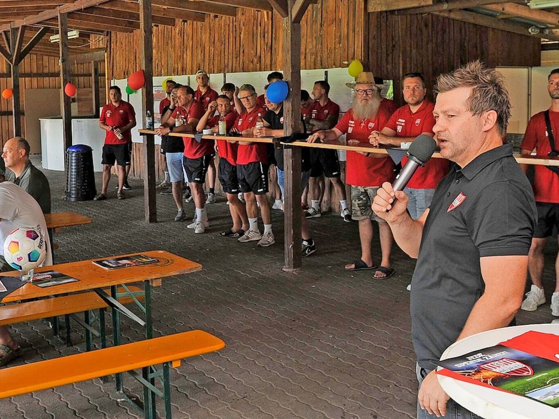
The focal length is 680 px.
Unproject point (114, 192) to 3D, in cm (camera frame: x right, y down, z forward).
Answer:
(-293, -31, 1212)

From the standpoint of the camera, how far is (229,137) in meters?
7.24

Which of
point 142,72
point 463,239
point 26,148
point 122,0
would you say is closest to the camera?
point 463,239

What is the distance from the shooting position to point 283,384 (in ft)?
13.0

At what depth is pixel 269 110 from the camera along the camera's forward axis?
786 cm

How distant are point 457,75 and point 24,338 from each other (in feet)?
12.7

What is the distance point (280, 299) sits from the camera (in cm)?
569

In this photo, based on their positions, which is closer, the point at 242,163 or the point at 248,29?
the point at 242,163

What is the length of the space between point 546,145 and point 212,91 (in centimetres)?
516

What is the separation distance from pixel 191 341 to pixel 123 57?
12440mm

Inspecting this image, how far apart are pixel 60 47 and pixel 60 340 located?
811cm

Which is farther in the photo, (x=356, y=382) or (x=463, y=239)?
(x=356, y=382)

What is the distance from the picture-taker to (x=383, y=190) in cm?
198

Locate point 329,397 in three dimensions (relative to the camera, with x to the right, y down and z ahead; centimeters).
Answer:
(28, 104, 379)

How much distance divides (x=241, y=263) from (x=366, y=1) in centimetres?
419

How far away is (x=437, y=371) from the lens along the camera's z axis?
1.65 m

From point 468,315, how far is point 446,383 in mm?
442

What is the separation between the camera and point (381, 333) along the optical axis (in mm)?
4840

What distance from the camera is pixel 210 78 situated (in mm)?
11891

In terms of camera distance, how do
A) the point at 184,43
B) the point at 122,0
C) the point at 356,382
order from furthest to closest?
the point at 184,43 → the point at 122,0 → the point at 356,382

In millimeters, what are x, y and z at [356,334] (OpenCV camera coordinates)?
(546, 885, 4828)

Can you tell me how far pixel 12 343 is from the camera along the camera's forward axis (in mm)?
4410

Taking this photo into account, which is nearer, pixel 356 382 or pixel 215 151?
pixel 356 382
